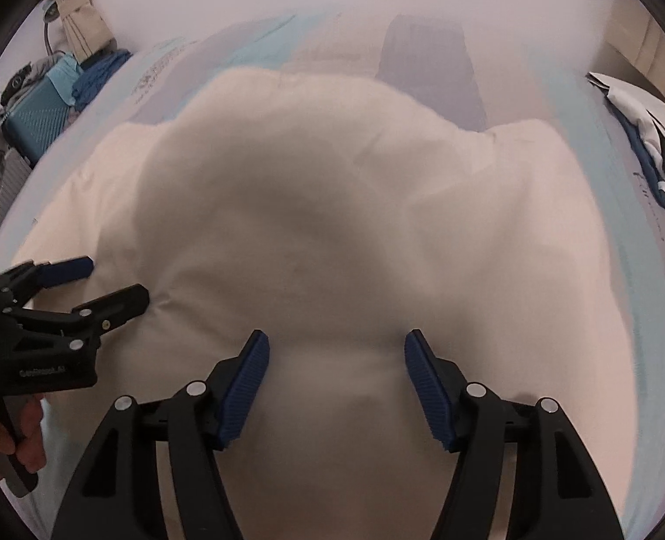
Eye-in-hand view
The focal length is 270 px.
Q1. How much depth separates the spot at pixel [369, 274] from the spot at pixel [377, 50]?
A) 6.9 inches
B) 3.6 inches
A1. A) 6.9 inches

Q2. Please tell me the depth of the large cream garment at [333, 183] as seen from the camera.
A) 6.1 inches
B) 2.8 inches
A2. A) 6.1 inches

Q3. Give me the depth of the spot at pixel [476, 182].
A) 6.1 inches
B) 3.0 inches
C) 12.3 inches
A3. A) 6.1 inches

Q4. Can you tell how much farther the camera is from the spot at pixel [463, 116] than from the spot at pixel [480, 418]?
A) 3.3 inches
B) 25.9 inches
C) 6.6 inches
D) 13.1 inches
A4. C) 6.6 inches

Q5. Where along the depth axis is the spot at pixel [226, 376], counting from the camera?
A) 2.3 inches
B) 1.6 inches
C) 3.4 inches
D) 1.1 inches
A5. C) 3.4 inches

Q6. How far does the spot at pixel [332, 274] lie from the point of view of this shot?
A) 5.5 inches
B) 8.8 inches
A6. A) 5.5 inches

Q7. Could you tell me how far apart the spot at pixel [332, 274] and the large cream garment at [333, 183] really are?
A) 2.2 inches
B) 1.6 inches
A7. A) 2.2 inches

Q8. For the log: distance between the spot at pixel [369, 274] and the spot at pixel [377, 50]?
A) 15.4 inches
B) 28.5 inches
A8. A) 15.4 inches

